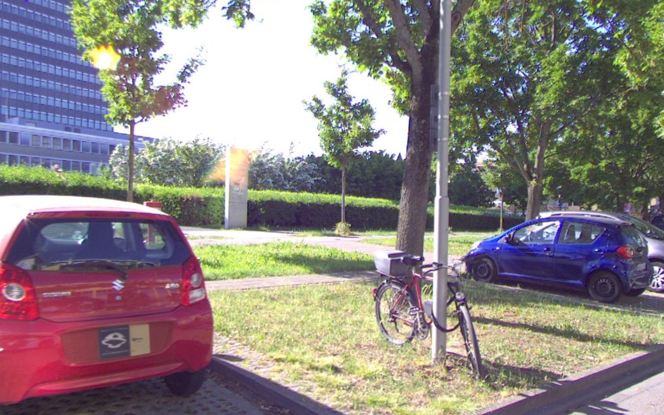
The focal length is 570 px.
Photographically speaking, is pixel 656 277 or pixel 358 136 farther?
pixel 358 136

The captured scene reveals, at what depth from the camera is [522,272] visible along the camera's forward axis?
1119 cm

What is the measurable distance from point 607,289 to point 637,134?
36.4m

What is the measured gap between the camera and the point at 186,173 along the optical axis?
4471cm

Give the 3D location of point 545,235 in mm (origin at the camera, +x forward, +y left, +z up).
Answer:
(12283, -4537, -569)

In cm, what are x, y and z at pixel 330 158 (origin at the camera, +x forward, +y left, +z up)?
(2280, 9, 191)

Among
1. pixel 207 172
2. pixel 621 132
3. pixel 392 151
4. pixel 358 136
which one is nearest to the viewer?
pixel 358 136

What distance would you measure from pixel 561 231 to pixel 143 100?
9.77 metres

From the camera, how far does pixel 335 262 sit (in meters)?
11.9

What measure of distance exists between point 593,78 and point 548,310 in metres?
11.0

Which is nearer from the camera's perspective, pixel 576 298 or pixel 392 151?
pixel 576 298

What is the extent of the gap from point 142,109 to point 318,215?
47.1 feet

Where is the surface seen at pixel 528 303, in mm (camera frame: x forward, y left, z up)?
(8748, -2978, -1403)

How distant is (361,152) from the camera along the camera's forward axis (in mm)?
22550

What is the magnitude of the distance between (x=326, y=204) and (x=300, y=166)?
1115 inches

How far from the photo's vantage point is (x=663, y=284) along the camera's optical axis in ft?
38.7

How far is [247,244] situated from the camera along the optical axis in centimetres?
1429

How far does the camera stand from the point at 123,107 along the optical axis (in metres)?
15.1

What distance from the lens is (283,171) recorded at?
54021 millimetres

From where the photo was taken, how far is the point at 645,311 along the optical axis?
28.4 ft

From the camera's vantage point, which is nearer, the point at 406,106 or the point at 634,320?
the point at 634,320

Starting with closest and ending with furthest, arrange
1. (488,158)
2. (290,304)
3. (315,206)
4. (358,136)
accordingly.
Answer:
(290,304) → (358,136) → (315,206) → (488,158)

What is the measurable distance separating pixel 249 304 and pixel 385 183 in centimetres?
5640
